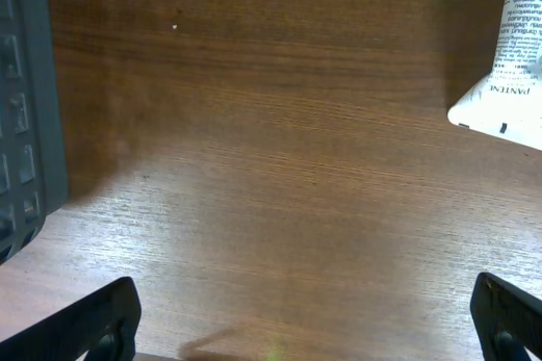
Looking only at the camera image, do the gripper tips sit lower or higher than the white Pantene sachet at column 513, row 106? In the camera image, the gripper tips appear lower than the white Pantene sachet at column 513, row 106.
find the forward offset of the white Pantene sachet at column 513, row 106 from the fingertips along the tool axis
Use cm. The white Pantene sachet at column 513, row 106 is 13 cm ahead.
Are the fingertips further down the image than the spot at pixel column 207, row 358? No.
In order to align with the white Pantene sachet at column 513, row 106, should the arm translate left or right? Right, judging by the image.
